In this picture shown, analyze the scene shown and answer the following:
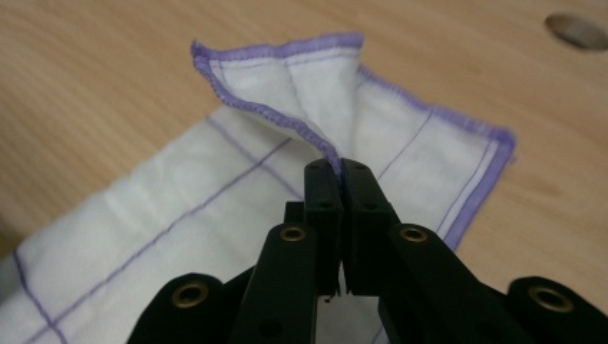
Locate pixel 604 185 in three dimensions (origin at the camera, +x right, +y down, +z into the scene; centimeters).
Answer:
(16.2, 0.8, 16.7)

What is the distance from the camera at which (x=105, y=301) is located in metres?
0.12

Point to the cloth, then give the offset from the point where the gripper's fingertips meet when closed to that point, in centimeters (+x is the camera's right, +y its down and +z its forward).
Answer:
(215,208), offset (-4.9, 1.0, 3.2)

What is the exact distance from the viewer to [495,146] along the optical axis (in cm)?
17.1

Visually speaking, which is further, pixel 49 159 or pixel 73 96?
pixel 73 96

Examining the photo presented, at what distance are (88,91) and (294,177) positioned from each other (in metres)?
0.13

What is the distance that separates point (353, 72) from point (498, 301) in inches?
5.84

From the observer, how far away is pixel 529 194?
161 millimetres

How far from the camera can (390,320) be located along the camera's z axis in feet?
0.23

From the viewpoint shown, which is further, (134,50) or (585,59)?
(585,59)

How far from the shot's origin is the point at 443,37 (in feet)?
0.75

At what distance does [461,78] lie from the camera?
0.21 meters

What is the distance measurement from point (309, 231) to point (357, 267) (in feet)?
0.06

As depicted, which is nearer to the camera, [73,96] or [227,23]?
[73,96]

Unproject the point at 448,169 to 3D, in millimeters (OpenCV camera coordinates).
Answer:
(76, -1, 164)

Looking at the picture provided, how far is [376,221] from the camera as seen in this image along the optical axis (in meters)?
0.07

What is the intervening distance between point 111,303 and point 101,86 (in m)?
0.12

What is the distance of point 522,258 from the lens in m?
0.14
